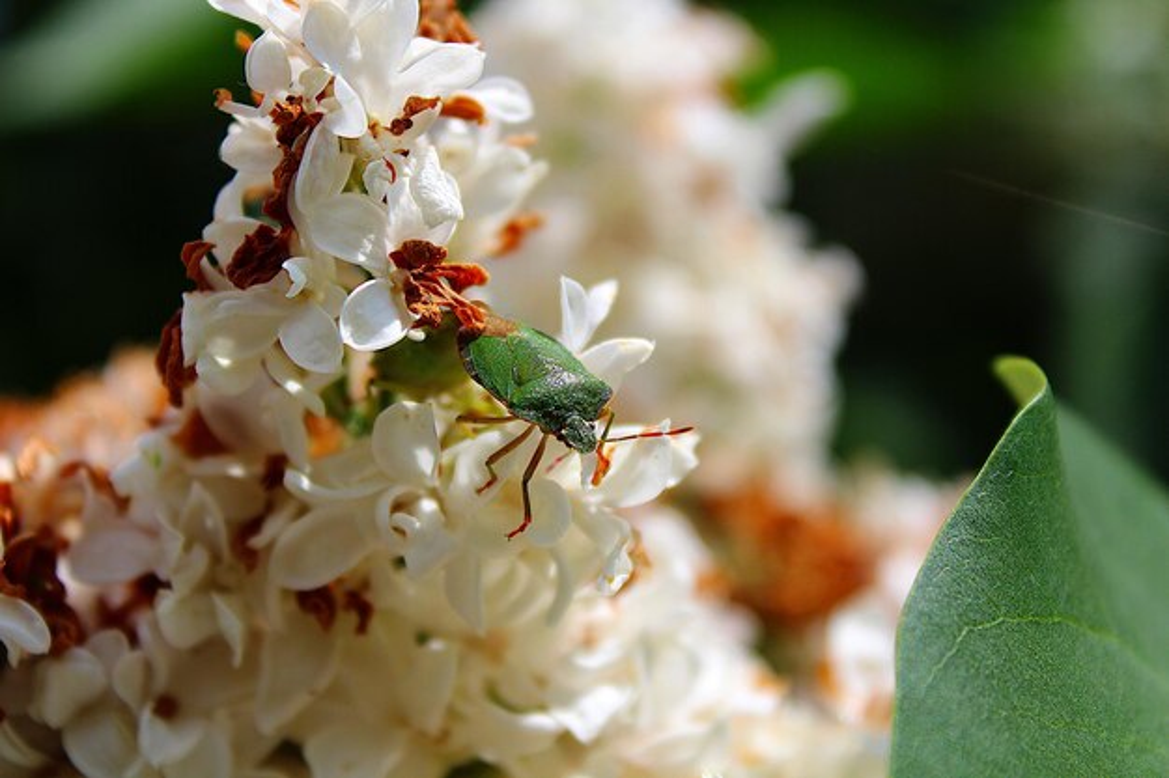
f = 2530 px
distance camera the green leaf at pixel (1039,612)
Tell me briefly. Measured from the camera, the green leaf at pixel (1039,612) is 17.6 cm away.
